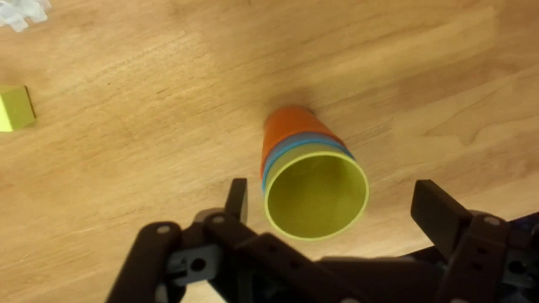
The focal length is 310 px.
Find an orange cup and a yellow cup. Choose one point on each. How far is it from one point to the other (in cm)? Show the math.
Orange cup: pixel (291, 121), depth ≈ 26.9 cm
Yellow cup: pixel (317, 184), depth ≈ 27.6 cm
Gap in the image plane ≈ 6.1 cm
Depth gap = 27.6 - 26.9 = 0.7 cm
Distance = √(gap in the image plane² + depth gap²) = √(6.1² + 0.7²) = 6.1 cm
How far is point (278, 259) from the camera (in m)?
0.087
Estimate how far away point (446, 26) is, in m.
0.296
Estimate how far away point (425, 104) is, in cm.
33.5
